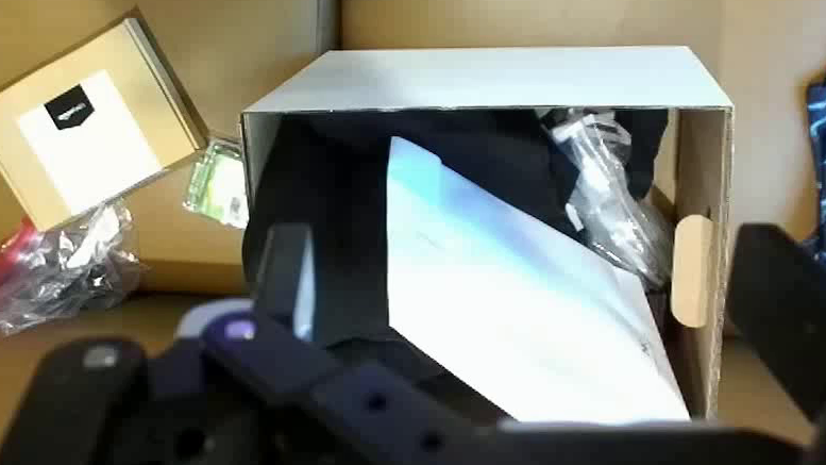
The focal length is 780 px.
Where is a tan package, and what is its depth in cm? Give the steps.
Pixel: (91, 122)
Edge pixels: (49, 63), (122, 192)
Span in the image = √((122 - 49)² + (192 - 63)²) = 148 px
Real span ≈ 16.6 cm
Distance = focal length · real span / span in the image = 780 · 16.6 / 148 = 87.5 cm
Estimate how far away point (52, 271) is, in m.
0.97
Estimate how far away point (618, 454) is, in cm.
9.2
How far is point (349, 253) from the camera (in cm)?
65.5
